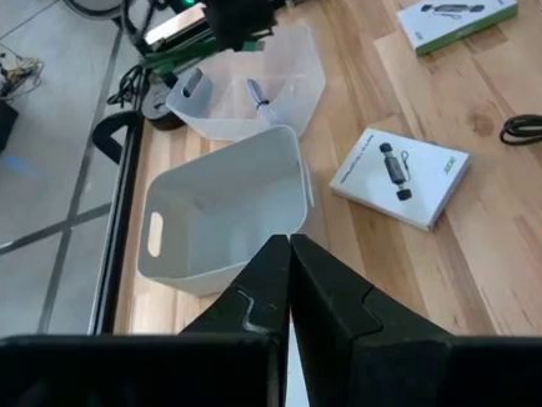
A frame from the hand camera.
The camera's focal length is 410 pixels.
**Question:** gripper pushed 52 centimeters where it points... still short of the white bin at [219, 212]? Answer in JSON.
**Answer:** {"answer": false}

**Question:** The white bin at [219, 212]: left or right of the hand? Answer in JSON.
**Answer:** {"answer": "left"}

